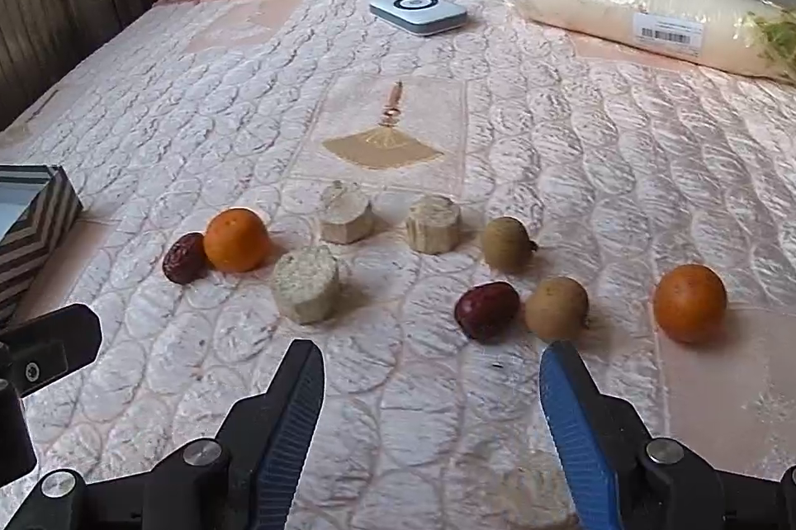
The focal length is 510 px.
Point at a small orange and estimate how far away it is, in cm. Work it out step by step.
Location: (238, 243)
Edge pixels: (223, 210), (248, 271)
Size in pixels = √((248 - 223)² + (271 - 210)²) = 66 px
Real size ≈ 3.2 cm
Depth = focal length · real size / size in pixels = 510 · 3.2 / 66 = 24.7 cm
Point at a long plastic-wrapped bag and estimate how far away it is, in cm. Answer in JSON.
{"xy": [674, 16], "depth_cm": 35.3}
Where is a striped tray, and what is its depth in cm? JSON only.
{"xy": [27, 248], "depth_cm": 23.3}
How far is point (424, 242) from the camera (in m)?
0.240
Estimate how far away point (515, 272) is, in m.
0.233
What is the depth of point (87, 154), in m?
0.337
